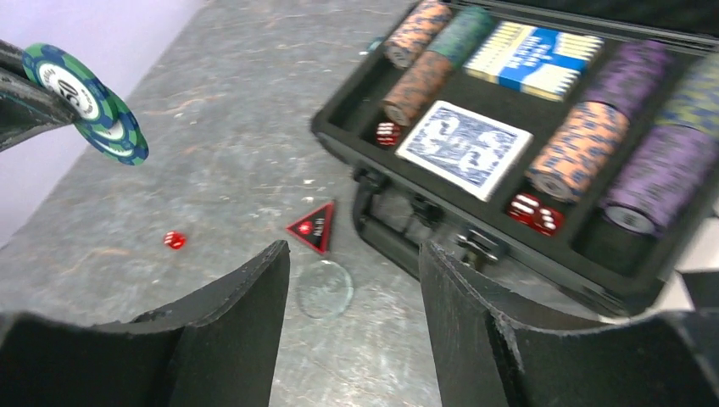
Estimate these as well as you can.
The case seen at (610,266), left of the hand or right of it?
In this image, the case seen at (610,266) sits on the gripper's right.
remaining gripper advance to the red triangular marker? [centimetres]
Measured along the approach axis, the fingertips are short of the red triangular marker by 14.6 centimeters.
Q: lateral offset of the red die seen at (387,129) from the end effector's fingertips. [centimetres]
With respect to the gripper tips, the lateral displacement of the red die seen at (387,129) is 3.1 centimeters right.
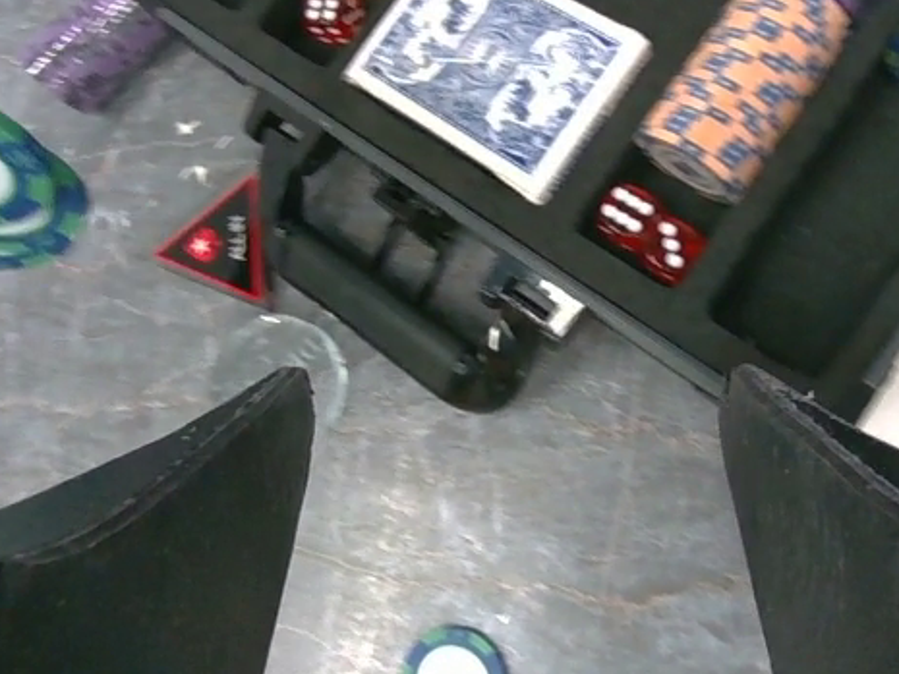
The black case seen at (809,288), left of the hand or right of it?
In this image, the black case seen at (809,288) sits on the gripper's right.
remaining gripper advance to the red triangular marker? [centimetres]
Measured along the approach axis, the fingertips are short of the red triangular marker by 15.9 centimeters.
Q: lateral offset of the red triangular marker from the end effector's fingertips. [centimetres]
With respect to the gripper tips, the lateral displacement of the red triangular marker is 13.4 centimeters left.
